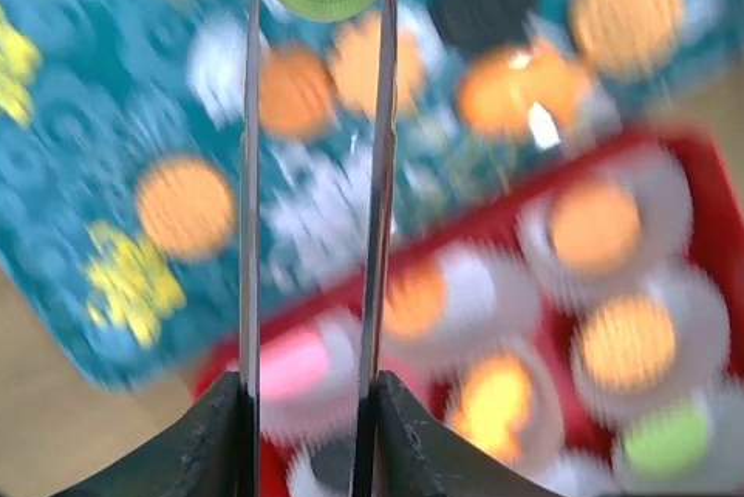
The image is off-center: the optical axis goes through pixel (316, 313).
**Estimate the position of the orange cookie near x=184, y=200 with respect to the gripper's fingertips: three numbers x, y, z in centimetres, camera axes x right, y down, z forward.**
(-6.2, -7.3, 14.6)

